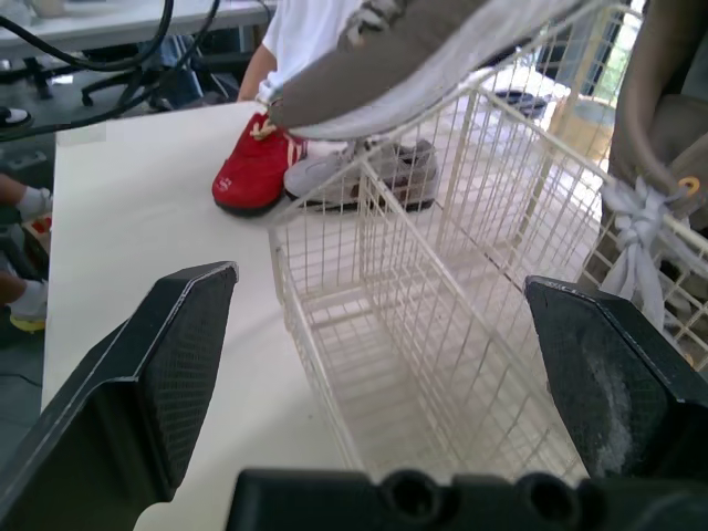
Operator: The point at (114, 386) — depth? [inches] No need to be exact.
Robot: 2
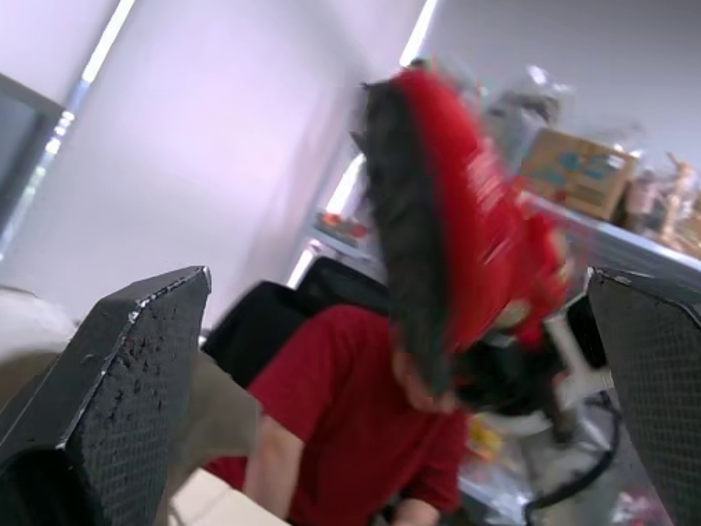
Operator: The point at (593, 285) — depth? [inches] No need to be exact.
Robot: 4
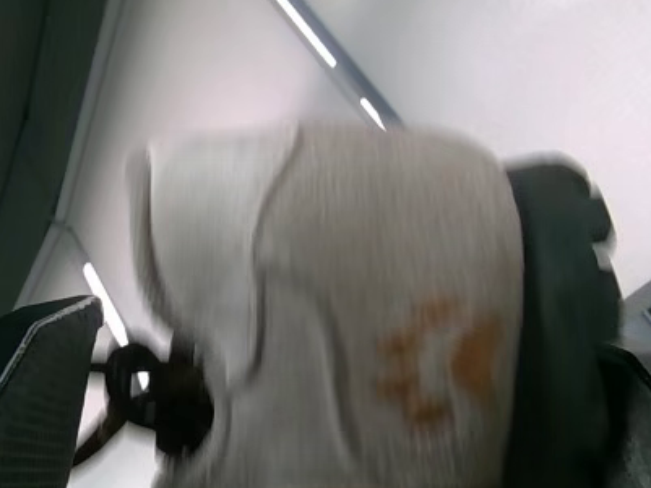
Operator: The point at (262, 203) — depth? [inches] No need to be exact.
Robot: 3
